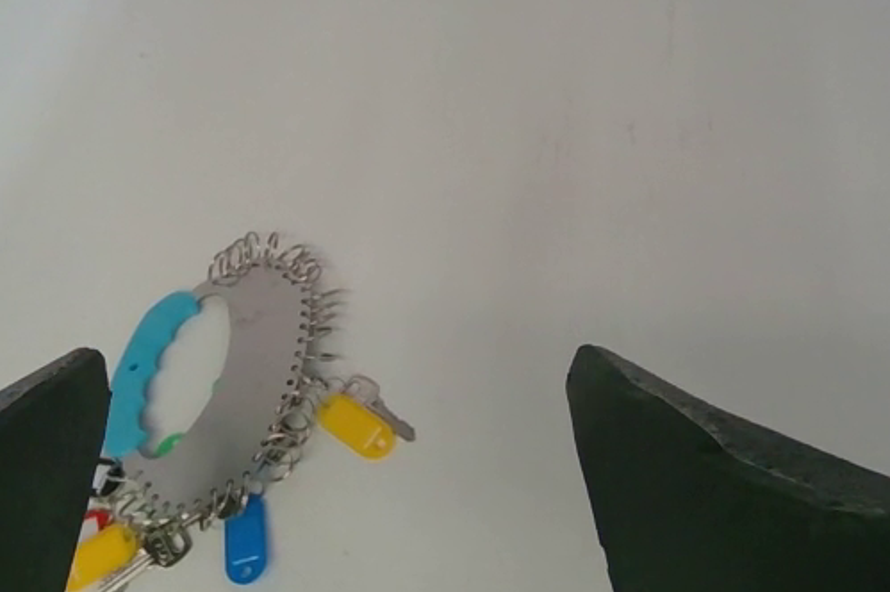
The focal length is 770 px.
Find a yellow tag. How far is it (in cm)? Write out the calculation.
Pixel: (346, 418)
Edges: (326, 403), (389, 450)
Span in the image = sqrt((389 - 326)**2 + (450 - 403)**2) = 79 px
True span ~ 4.4 cm
Distance = focal length * true span / span in the image = 770 * 4.4 / 79 = 42.9 cm
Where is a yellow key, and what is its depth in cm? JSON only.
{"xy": [109, 548], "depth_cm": 40.7}
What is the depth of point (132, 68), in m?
0.646
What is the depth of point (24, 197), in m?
0.583
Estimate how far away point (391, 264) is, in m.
0.474
